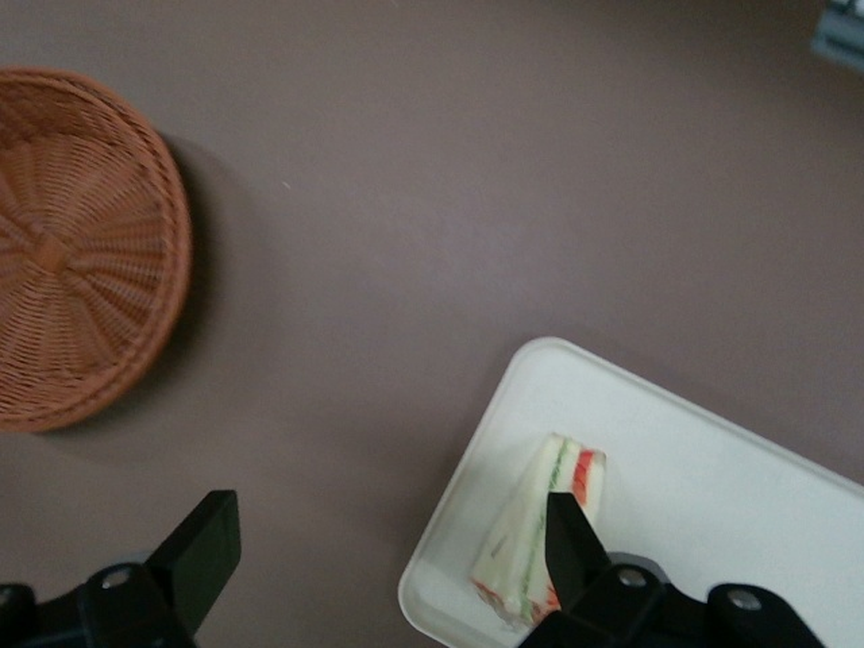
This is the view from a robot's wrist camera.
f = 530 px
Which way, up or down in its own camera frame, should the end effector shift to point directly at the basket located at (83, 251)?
Up.
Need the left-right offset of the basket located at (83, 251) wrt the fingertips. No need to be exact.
291 mm left.
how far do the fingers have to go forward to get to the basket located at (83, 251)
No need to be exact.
304 mm.
